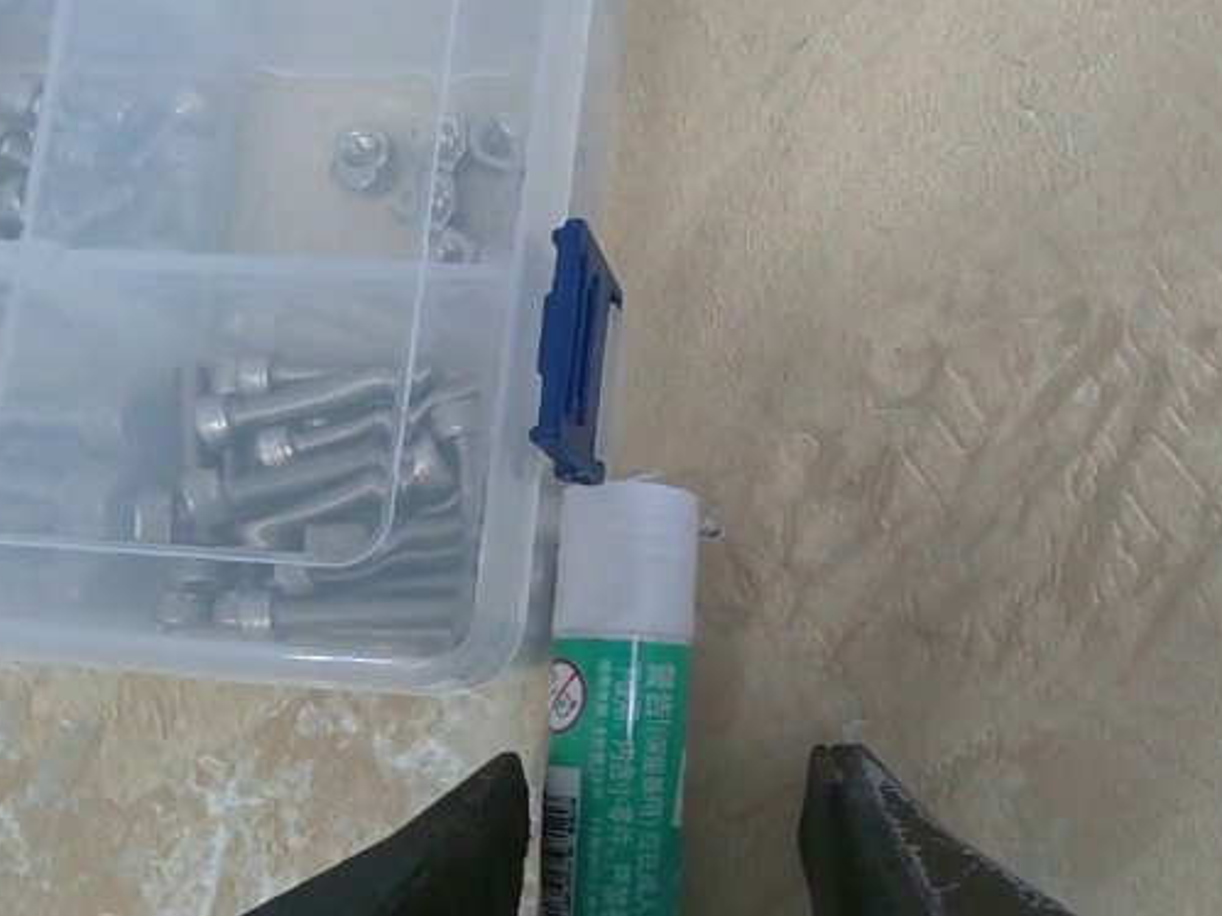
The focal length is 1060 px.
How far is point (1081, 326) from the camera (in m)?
0.158
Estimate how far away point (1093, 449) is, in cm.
15.5
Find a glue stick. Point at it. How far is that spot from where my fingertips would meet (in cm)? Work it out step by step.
Where the fingertips would meet: pixel (684, 765), depth ≈ 14.8 cm
Glue stick: pixel (628, 520), depth ≈ 13.4 cm
Forward = object depth − fingertip depth = 13.4 − 14.8 = -1.4 cm
Right of the fingertips ≈ -0.6 cm
Down from the fingertips ≈ -3.3 cm
Total distance = √(forward² + right² + down²) = √((-1.4)² + (-0.6)² + (-3.3)²) = 3.6 cm
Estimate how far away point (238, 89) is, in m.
0.169
